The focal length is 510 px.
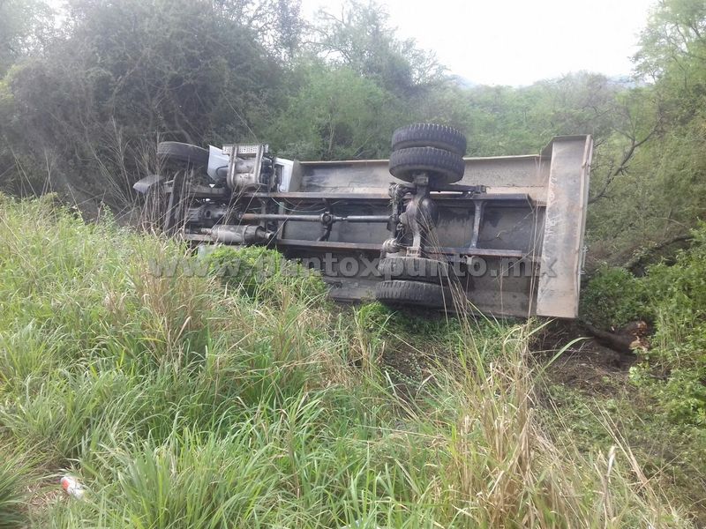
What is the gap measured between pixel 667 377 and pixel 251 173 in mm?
4601

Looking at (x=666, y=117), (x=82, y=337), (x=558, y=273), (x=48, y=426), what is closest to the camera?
(x=48, y=426)

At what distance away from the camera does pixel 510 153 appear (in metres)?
10.8

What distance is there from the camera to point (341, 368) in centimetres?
304

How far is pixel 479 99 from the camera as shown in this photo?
19031 millimetres

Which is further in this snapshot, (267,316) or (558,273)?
(558,273)

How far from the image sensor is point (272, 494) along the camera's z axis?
2.01m

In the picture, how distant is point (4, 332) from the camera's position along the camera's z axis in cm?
296

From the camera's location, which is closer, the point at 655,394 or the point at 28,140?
the point at 655,394

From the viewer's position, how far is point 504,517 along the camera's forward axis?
170cm

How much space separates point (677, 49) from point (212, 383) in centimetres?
961

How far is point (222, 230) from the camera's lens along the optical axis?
576 centimetres

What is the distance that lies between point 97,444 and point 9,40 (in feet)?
41.7

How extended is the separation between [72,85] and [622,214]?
368 inches

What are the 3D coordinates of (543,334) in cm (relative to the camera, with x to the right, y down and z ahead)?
(165, 61, 445)

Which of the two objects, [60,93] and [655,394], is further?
[60,93]

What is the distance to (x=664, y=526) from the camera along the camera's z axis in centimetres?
162

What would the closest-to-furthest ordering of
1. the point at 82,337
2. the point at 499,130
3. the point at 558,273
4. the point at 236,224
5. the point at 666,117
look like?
the point at 82,337, the point at 558,273, the point at 236,224, the point at 666,117, the point at 499,130

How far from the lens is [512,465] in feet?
5.77

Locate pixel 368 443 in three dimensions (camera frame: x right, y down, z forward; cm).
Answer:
(7, 80, 229)

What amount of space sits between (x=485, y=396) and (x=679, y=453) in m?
1.40

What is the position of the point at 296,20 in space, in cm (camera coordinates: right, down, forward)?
(-137, -595, 1251)

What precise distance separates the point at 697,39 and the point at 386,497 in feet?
31.4
